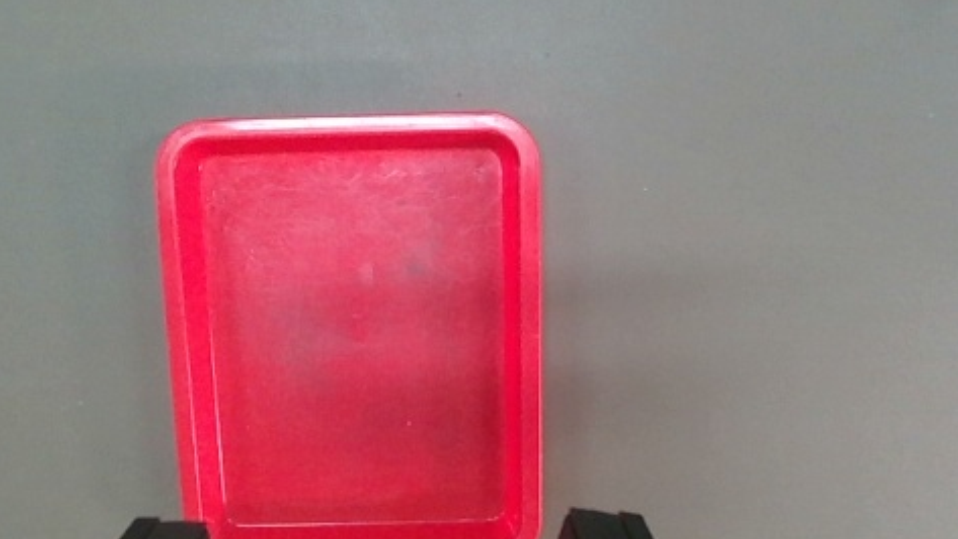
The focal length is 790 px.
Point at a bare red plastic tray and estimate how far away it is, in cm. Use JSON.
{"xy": [355, 258], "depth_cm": 57.4}
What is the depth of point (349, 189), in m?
0.566
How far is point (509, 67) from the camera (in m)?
0.554
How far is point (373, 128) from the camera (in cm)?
53.8
